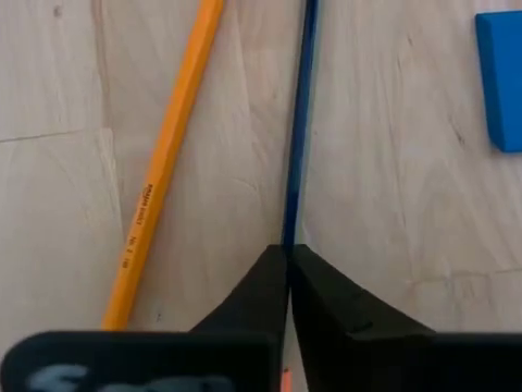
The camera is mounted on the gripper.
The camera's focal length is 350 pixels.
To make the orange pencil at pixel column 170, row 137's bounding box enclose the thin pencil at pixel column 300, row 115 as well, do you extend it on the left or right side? right
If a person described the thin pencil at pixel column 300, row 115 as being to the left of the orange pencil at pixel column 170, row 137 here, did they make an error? yes
